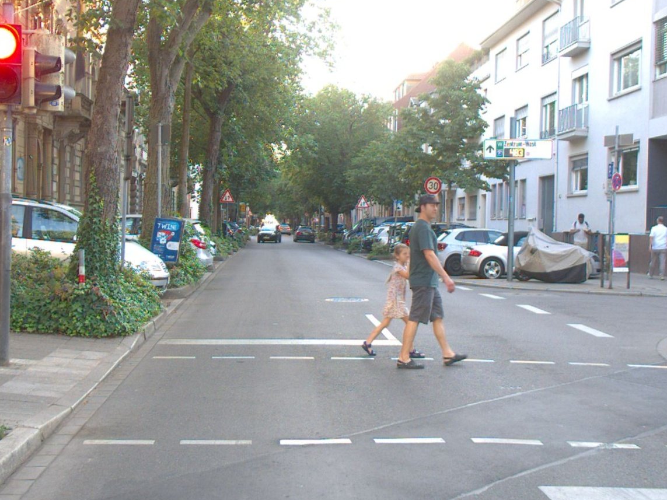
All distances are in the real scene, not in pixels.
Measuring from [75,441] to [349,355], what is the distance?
4.74 m

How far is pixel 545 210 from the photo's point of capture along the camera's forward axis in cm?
4069

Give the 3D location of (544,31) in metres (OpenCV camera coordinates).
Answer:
(9.11, -8.99, 41.09)

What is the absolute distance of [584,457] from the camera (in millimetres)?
6360

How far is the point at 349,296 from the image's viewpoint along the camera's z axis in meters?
18.8

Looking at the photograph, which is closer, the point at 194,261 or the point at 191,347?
the point at 191,347

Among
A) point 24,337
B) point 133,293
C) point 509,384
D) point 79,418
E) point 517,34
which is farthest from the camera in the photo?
point 517,34

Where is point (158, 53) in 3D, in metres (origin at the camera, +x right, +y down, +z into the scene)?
(-3.81, -4.07, 20.33)

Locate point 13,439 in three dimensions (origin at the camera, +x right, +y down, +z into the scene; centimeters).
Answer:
(-211, 119, 614)

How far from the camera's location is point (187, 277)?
19638 mm

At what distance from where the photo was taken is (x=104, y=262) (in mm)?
12768

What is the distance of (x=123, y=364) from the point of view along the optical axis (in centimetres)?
1006

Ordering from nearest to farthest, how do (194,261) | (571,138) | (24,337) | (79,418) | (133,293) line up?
(79,418) < (24,337) < (133,293) < (194,261) < (571,138)

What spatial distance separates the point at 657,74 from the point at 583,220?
4.79 m

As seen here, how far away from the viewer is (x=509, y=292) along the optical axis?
21212 millimetres

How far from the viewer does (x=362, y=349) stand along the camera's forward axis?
11335 mm

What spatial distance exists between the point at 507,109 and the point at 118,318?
3731 centimetres

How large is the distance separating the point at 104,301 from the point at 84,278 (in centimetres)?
37

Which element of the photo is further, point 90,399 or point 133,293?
point 133,293

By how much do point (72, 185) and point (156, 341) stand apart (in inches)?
1125

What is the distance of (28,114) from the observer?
30.8 ft

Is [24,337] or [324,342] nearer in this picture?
[24,337]

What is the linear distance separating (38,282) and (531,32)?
3375 cm
